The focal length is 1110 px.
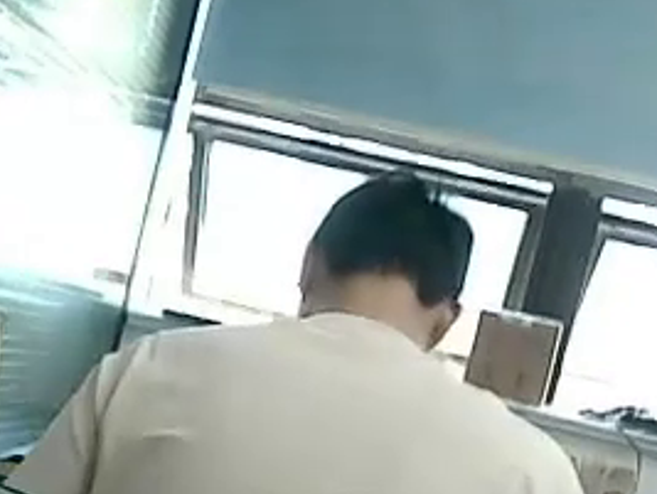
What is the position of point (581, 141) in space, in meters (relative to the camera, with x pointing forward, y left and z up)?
(2.245, -0.509, 0.211)

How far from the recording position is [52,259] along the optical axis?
1.89 m

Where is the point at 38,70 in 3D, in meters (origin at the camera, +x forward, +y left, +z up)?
(1.753, 0.443, 0.268)

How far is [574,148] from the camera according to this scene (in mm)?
2248

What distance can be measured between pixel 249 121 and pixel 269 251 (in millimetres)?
292

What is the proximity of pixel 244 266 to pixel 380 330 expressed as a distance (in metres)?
1.52

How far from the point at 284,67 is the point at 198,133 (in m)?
0.31

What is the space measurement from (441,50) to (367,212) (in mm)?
1241

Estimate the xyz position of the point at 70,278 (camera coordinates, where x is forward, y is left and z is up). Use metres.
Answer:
(1.962, 0.451, -0.057)

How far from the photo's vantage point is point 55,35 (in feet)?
5.87

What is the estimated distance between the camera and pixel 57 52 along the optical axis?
181.1 centimetres

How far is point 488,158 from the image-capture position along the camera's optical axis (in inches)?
89.78

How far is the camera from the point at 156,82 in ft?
7.14

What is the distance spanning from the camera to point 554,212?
2.43 metres

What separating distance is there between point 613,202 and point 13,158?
1.30 meters

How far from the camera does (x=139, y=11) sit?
2.08 m

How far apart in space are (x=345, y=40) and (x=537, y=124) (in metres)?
0.42

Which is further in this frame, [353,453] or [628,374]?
[628,374]

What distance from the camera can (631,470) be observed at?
7.288 feet

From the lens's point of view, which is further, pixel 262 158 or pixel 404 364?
pixel 262 158

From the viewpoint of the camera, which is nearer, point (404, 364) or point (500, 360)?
point (404, 364)
